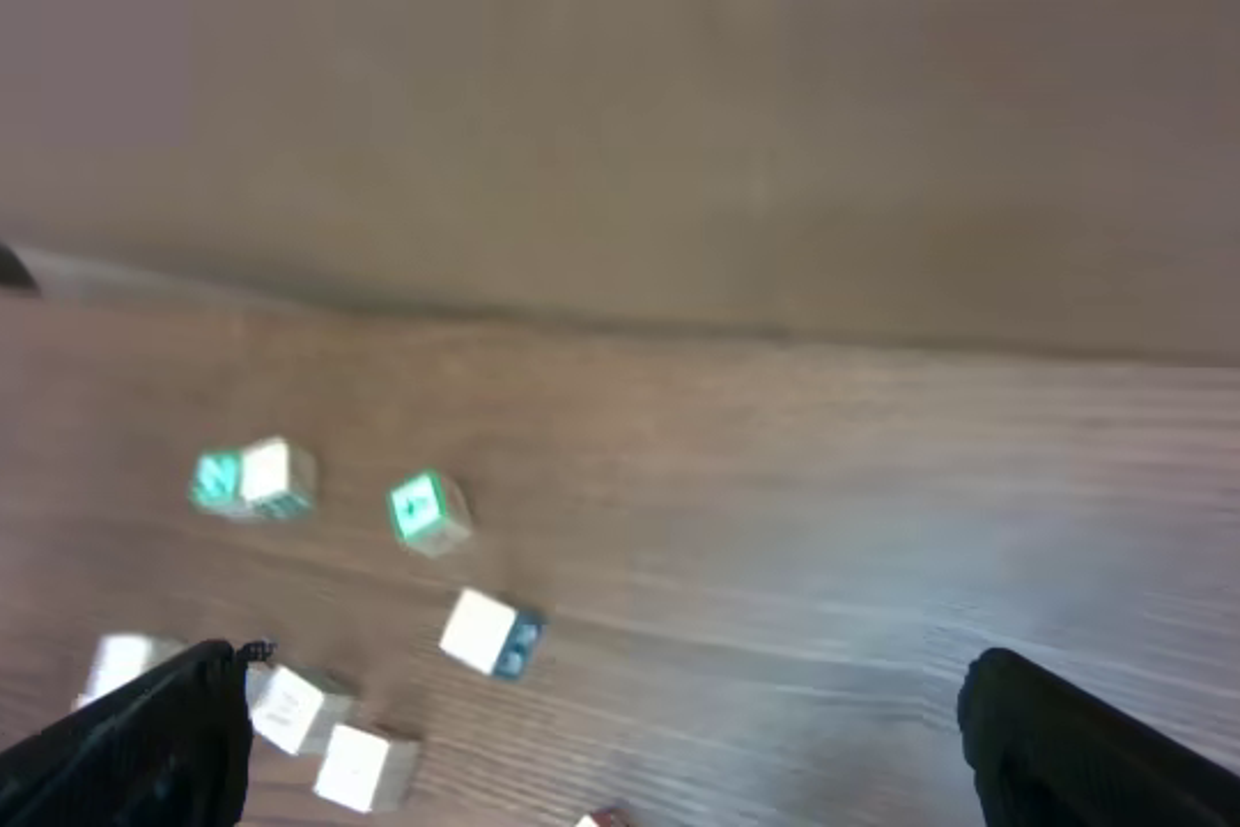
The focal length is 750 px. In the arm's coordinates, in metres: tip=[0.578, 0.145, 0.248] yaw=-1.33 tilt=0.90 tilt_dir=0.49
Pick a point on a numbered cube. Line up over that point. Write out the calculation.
Numbered cube: pixel (428, 504)
Going straight down, the gripper lands at: (797, 736)
Error right in the image: about -0.176 m
Error up in the image: about 0.109 m
Image right, in the arm's axes = (cos(yaw), sin(yaw)) = (cos(-1.33), sin(-1.33)) = (0.238, -0.971)
Image up, in the arm's axes = (-sin(yaw), cos(yaw)) = (0.971, 0.238)
Move = error right * image right + error up * image up = -0.176 * (0.238, -0.971) + 0.109 * (0.971, 0.238) = (0.064, 0.197) m
New position = tip + move = (0.578, 0.145) + (0.064, 0.197) = (0.642, 0.342) m
Length of the move = sqrt(0.064^2 + 0.197^2) = 0.207 m
Lined up before the move (within 0.02 m)? 0.207 >= 0.02, so no
